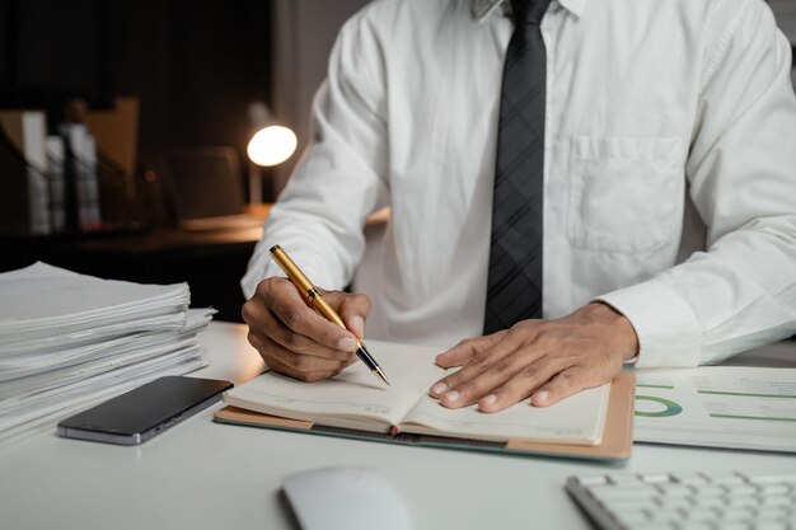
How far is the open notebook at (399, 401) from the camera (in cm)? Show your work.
Opposite edges: (228, 390), (632, 435)
Actual span across the line of sight ≈ 34.7 cm
Span in the image = sqrt((632 - 228)^2 + (435 - 390)^2) = 406 px
Focal length ≈ 780 px
Distance from the camera = focal length * actual span / span in the image = 780 * 34.7 / 406 = 66.7 cm
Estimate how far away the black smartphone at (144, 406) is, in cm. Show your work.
Opposite edges: (57, 434), (233, 384)
Actual span across the line of sight ≈ 16.5 cm
Span in the image = sqrt((233 - 57)^2 + (434 - 384)^2) = 183 px
Distance from the camera = focal length * actual span / span in the image = 780 * 16.5 / 183 = 70.3 cm
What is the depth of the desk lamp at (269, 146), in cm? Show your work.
Opposite edges: (260, 101), (256, 205)
Actual span across the line of sight ≈ 34.9 cm
Span in the image = sqrt((260 - 256)^2 + (205 - 101)^2) = 104 px
Distance from the camera = focal length * actual span / span in the image = 780 * 34.9 / 104 = 261.8 cm
